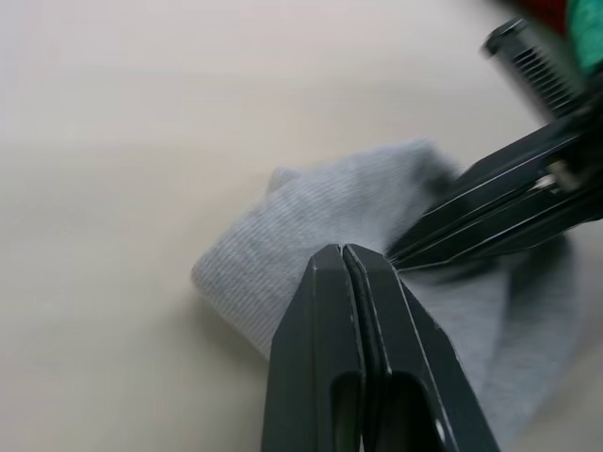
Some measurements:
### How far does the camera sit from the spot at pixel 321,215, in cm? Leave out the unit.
9.9

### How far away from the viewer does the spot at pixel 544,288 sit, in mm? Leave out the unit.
109

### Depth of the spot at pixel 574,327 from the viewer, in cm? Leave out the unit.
10.9

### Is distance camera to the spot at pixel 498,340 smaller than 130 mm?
Yes.

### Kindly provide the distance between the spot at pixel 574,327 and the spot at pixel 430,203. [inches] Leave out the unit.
2.2

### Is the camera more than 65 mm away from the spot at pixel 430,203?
Yes.

